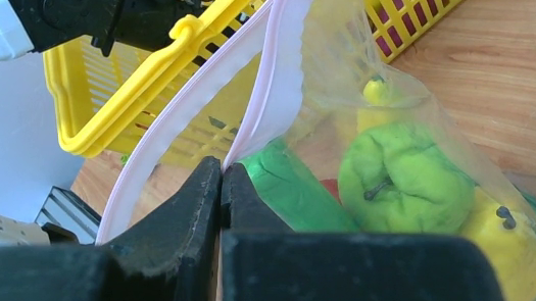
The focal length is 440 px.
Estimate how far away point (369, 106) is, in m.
0.230
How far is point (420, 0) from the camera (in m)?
0.421
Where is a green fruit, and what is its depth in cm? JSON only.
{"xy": [405, 190], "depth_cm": 22.1}
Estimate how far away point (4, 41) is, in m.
0.333
